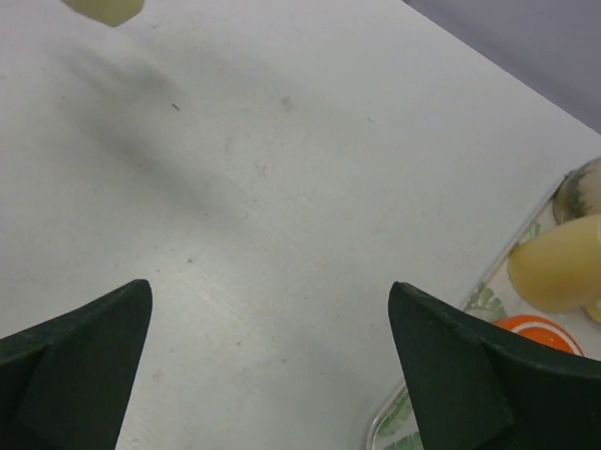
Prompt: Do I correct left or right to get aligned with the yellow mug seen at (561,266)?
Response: right

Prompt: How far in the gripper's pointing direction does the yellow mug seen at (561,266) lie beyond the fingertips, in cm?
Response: about 13.3 centimetres

